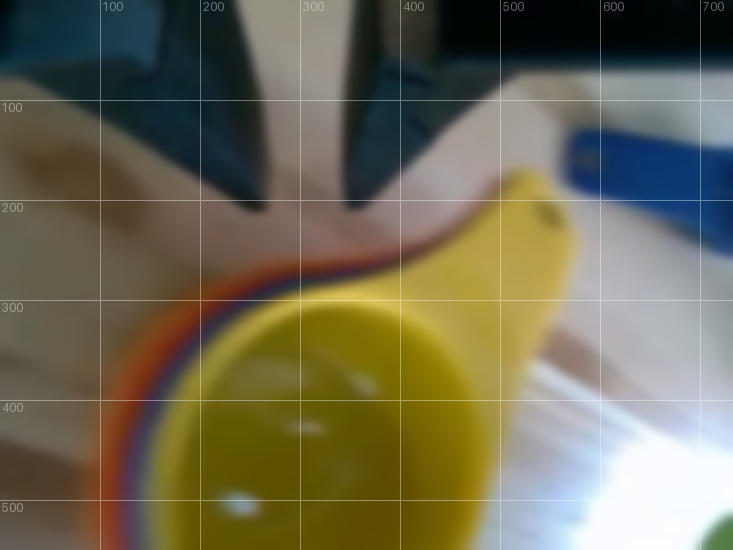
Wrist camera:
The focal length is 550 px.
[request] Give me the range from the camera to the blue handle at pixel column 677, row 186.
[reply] approx. 24.2 centimetres
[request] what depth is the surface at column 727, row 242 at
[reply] approx. 25.2 centimetres
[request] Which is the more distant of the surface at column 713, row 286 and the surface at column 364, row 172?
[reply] the surface at column 713, row 286
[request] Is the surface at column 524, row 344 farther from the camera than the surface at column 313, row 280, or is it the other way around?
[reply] the surface at column 524, row 344
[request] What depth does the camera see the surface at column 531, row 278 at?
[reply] approx. 13.7 centimetres
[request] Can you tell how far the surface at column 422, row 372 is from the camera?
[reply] approx. 12.1 centimetres
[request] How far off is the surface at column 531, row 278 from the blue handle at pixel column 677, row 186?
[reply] approx. 14.7 centimetres
